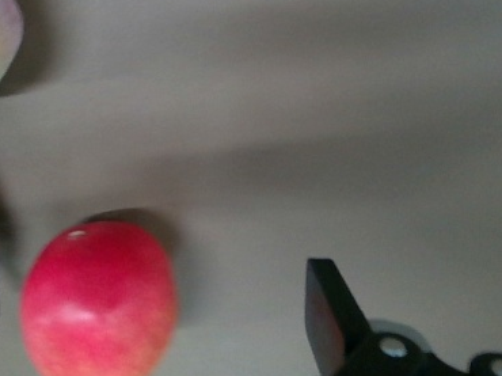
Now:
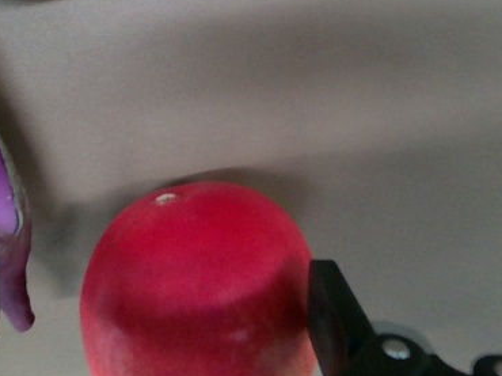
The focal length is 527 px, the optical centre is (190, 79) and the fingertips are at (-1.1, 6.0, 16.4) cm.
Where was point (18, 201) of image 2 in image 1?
out of view
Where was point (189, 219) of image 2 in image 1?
[84, 251]
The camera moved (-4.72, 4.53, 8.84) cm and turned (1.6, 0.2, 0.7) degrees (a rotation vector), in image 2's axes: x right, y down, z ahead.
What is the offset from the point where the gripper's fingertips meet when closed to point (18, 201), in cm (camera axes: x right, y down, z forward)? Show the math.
Same point in image 1: out of view, so can't triangulate
Depth: about 17.8 cm
Right of the camera = (x - centre x) * depth / focal length = (18 - 190) * 17.8 / 527 = -5.8 cm
Down from the camera = (y - centre y) * depth / focal length = (201 - 79) * 17.8 / 527 = 4.1 cm
From the fingertips = (right, down, depth) - fingertips = (-5.8, 4.1, 17.8) - (-1.1, 6.0, 16.4) = (-4.7, -1.9, 1.4) cm
Is that point where the fingertips would close? no
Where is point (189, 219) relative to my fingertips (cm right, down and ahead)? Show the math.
Same point in image 1: (84, 251)
Lens distortion: small
Without the rotation = (84, 251) rotated by (-1.6, -0.2, -0.7) degrees = (83, 269)
Shift in x = 83 - 189 = -106 px
Pixels from centre = 83 - 190 = -107 px
Depth = (focal length * move right - pixels from centre * move ahead) / shift = (527 * (-4.72) - (-107) * 8.84) / (-106) = (-2487.44 - (-945.88)) / (-106) = -1541.56 / (-106) = 14.5 cm
Right of the camera = (x - centre x) * depth / focal length = (189 - 190) * 14.5 / 527 = 0.0 cm
Down from the camera = (y - centre y) * depth / focal length = (219 - 79) * 14.5 / 527 = 3.9 cm
From the fingertips = (right, down, depth) - fingertips = (0.0, 3.9, 14.5) - (-1.1, 6.0, 16.4) = (1.1, -2.1, -1.9) cm
Is that point where the fingertips would close? no
